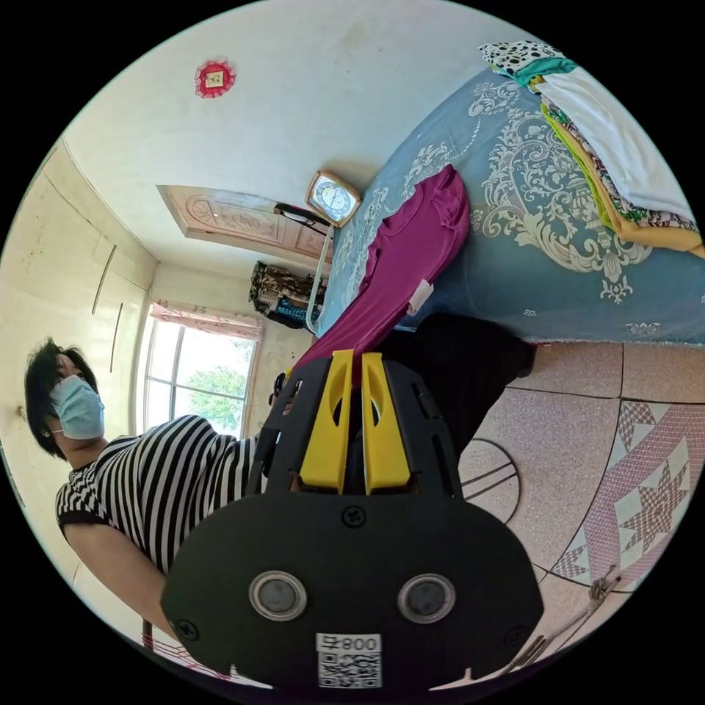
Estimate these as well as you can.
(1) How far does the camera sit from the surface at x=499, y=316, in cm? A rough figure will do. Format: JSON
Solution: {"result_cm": 36}
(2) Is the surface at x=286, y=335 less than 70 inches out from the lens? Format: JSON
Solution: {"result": false}
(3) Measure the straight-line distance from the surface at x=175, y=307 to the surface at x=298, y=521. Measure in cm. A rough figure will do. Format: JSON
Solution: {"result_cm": 440}
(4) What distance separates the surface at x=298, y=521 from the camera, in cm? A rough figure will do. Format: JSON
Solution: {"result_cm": 4}
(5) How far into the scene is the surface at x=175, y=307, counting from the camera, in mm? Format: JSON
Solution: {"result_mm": 2835}
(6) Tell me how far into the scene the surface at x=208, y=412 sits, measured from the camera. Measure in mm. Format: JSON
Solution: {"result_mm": 3393}
